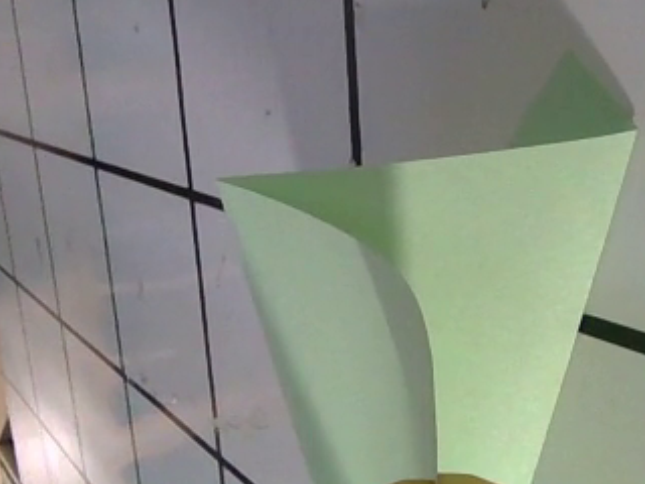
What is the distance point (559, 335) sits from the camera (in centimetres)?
13.7

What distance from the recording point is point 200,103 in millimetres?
257

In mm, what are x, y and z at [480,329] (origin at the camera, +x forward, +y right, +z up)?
(130, 26, -15)

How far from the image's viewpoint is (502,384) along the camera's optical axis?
13.7 centimetres

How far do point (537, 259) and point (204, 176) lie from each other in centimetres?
15.8

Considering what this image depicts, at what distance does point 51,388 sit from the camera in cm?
52.2

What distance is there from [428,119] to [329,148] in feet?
0.131

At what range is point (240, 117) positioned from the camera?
0.236 m

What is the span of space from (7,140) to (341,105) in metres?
0.358

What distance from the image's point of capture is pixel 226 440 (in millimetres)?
294

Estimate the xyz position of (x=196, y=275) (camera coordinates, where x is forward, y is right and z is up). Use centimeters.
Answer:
(28.8, -4.3, -1.2)

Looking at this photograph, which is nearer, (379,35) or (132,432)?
(379,35)

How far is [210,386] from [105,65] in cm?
13.3

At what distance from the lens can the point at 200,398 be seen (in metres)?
0.308

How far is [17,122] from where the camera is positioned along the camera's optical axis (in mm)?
463

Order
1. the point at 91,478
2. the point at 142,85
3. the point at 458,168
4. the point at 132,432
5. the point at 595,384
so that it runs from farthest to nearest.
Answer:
the point at 91,478, the point at 132,432, the point at 142,85, the point at 595,384, the point at 458,168

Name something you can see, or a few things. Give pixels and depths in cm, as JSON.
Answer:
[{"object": "paper", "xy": [478, 283], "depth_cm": 12.7}]
